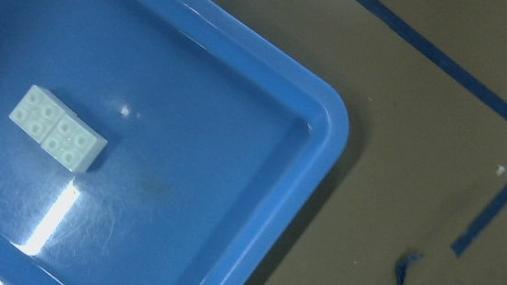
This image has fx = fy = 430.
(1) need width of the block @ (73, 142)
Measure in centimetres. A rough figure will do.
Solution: 4 cm
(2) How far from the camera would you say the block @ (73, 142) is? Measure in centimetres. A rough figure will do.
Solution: 32 cm
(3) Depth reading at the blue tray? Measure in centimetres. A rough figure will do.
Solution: 34 cm
